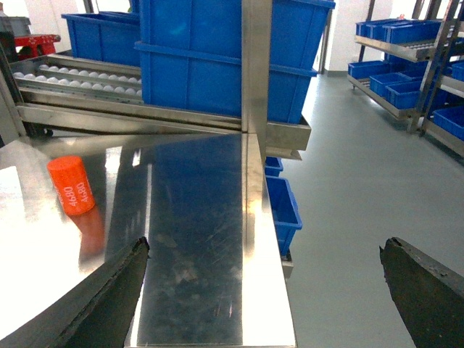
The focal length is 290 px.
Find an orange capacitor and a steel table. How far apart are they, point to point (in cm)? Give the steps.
Orange capacitor: at (71, 184), depth ~ 42.6 cm
Steel table: at (196, 217), depth ~ 44.7 cm
Gap in the image plane ~ 19.2 cm
Depth gap = 44.7 - 42.6 = 2.1 cm
Straight-line distance = sqrt(gap in the image plane**2 + depth gap**2) = sqrt(19.2**2 + 2.1**2) = 19.3 cm
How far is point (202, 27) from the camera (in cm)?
71.4
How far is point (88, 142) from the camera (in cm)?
71.5
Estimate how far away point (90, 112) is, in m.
0.755
